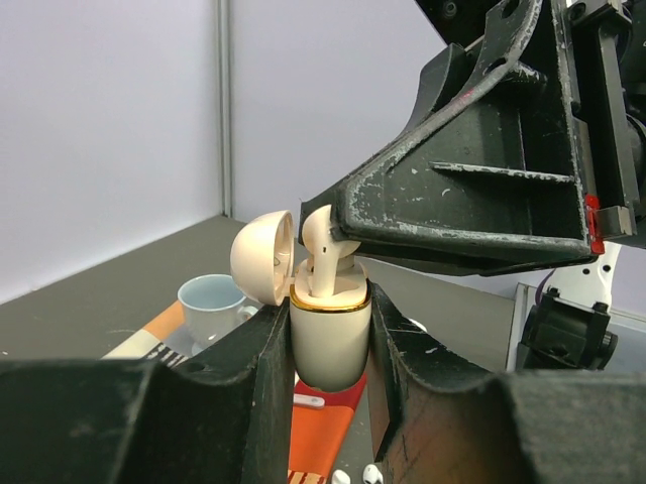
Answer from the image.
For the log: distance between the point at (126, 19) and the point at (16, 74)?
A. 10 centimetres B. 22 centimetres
B

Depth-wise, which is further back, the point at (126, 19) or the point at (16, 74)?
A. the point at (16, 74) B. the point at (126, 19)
B

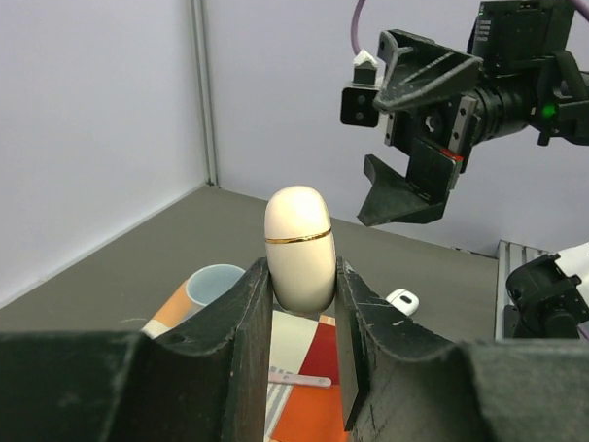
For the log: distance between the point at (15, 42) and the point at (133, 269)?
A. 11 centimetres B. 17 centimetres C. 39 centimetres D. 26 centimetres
C

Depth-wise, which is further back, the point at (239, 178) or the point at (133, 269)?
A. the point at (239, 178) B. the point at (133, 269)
A

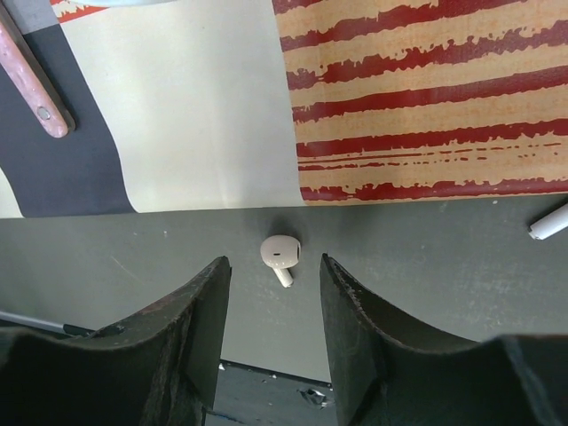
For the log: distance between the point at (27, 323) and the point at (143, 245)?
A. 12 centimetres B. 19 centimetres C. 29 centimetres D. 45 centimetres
B

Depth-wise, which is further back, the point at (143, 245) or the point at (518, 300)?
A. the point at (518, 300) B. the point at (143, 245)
B

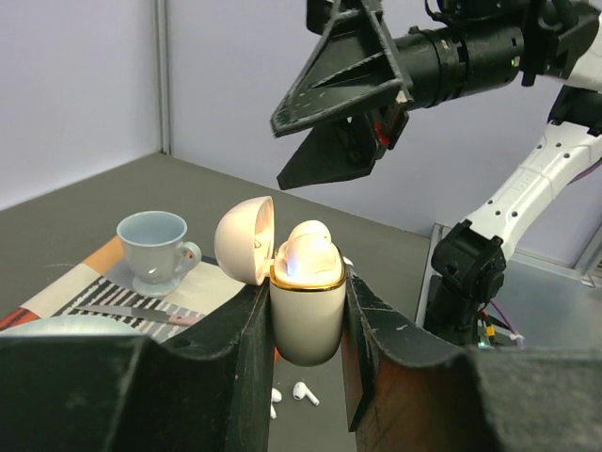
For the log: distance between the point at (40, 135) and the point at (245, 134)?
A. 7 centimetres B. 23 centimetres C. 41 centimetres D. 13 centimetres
C

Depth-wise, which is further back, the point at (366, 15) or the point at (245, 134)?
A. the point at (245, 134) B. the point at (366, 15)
A

